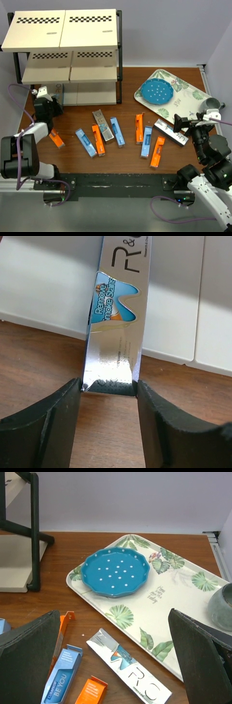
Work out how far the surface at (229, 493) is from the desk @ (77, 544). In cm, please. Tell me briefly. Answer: They're about 52.4 cm apart.
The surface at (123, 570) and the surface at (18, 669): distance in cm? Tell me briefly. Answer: Roughly 48.3 cm in a straight line.
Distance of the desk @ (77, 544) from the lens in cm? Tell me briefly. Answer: 66.8 cm, roughly.
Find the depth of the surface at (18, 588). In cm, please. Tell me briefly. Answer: Around 52.1 cm.
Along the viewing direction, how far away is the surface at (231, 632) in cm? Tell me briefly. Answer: 43.2 cm or so.
